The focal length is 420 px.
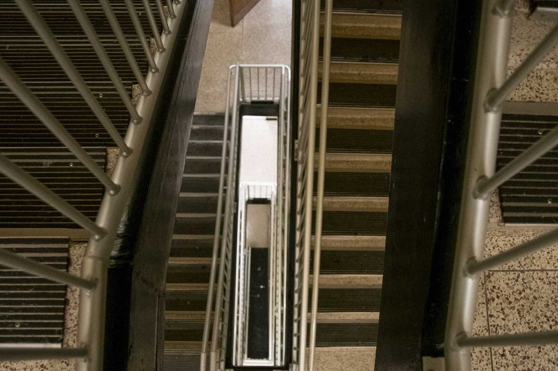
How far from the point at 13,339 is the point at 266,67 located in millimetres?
4985

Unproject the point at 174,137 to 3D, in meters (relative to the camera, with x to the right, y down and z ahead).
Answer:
(-0.41, -0.18, 1.64)

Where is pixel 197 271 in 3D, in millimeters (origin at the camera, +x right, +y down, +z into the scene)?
(-955, 1016, 4876)

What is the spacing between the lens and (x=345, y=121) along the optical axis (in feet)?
10.4

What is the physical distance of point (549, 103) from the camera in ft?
4.99

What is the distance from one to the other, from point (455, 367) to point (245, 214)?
22.4ft

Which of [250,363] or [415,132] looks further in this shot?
[250,363]

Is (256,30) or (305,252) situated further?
(256,30)

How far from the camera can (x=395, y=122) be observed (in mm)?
1248

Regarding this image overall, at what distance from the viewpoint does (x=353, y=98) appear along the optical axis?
123 inches

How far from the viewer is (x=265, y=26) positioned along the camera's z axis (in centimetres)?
725

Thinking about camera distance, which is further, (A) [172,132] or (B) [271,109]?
(B) [271,109]

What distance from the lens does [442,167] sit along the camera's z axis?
103 centimetres

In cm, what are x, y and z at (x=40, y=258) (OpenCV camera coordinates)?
(-75, 23, 133)

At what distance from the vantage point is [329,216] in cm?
321

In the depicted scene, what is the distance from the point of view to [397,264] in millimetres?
1183

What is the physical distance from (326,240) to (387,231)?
76.9 inches

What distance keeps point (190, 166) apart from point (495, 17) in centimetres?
526

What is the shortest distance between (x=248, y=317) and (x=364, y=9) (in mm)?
5618

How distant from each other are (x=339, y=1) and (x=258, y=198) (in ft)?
16.4

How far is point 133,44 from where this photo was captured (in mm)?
1994

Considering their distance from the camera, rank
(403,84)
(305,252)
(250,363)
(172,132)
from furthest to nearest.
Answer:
(250,363)
(305,252)
(172,132)
(403,84)

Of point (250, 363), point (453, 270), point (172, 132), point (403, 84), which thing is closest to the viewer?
point (453, 270)
